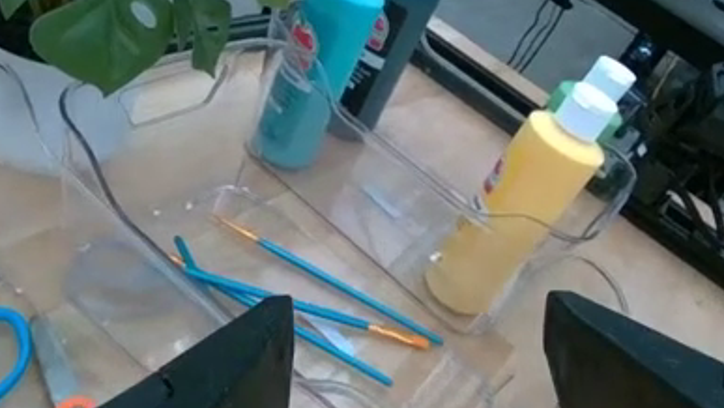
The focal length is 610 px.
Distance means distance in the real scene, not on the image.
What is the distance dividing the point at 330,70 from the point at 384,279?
0.144m

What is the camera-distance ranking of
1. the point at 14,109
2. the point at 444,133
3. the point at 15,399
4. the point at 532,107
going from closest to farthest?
the point at 15,399 → the point at 14,109 → the point at 444,133 → the point at 532,107

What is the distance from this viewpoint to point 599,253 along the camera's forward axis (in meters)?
0.552

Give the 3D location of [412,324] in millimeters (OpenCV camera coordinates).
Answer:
(32, 76, 381)

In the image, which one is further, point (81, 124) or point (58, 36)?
point (81, 124)

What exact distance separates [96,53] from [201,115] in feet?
0.725

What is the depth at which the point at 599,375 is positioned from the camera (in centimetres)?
8.6

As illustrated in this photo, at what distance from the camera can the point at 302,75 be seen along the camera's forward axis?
401mm

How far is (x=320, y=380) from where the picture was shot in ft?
1.070

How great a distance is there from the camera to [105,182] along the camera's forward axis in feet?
1.210

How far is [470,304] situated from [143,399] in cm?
35.2

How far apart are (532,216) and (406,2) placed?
19.1 cm

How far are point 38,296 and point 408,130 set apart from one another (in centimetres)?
36.4

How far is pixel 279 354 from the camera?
0.092 metres

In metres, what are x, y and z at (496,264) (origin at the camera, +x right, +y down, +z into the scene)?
(0.083, 0.038, 0.377)

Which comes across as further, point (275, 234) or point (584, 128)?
point (275, 234)

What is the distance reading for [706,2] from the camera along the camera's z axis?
3.203ft

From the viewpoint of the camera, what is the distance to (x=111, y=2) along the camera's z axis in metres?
0.236

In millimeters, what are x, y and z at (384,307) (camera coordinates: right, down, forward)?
(14, 65, 382)

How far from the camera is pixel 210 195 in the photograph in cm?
39.8

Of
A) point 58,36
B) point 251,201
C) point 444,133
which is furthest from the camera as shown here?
point 444,133

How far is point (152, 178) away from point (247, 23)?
0.235 meters
